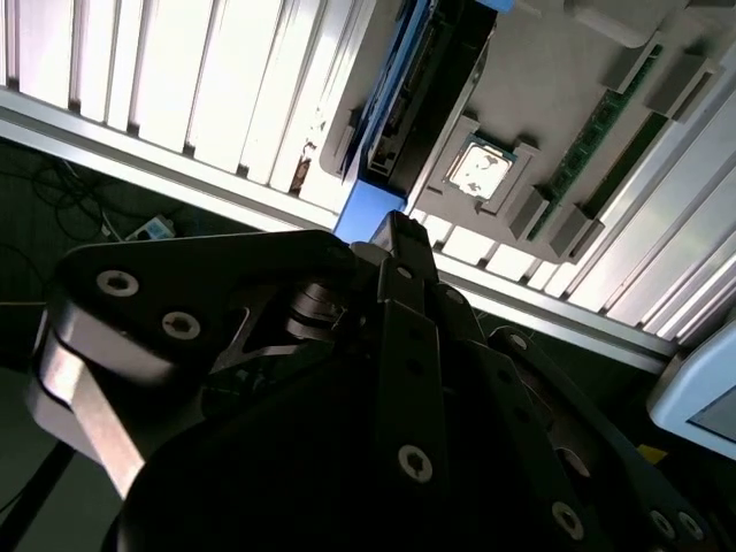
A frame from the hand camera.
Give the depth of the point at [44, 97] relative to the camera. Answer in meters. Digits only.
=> 0.306
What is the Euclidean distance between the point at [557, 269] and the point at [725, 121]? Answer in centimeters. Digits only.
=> 14.8
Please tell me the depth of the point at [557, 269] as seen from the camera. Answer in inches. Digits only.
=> 14.6
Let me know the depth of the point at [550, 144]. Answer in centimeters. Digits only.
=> 30.9
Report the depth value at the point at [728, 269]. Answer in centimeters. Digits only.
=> 36.4
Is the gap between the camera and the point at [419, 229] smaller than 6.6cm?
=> No
